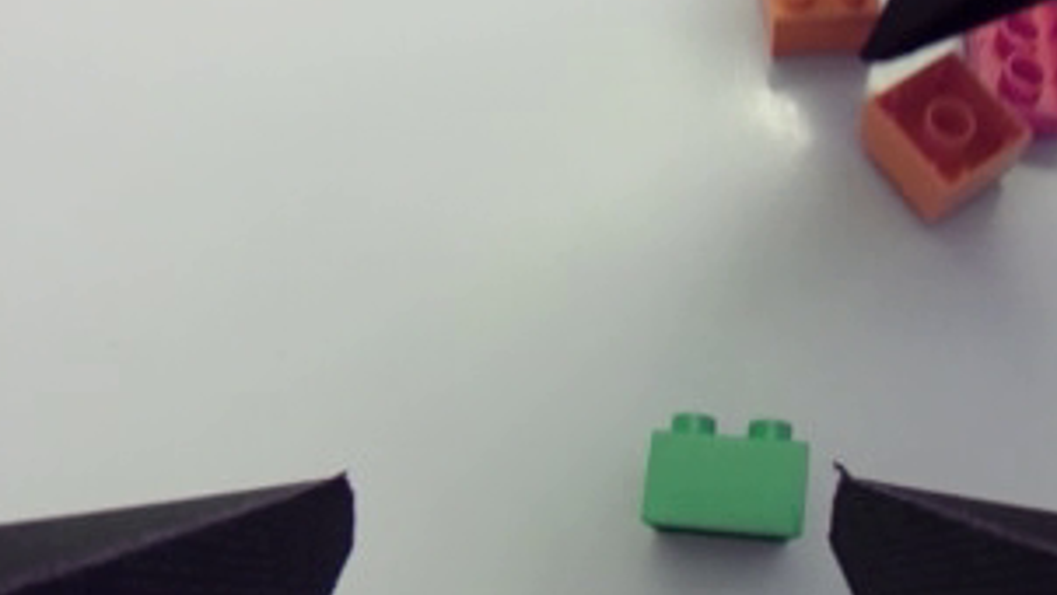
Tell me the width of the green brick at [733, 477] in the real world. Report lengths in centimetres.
1.9 centimetres.
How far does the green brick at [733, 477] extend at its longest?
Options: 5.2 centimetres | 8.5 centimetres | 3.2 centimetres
3.2 centimetres
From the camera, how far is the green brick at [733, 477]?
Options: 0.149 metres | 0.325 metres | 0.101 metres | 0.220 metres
0.149 metres
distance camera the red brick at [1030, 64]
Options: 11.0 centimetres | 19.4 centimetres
19.4 centimetres
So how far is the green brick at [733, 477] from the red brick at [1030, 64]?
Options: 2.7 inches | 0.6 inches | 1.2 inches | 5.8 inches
5.8 inches
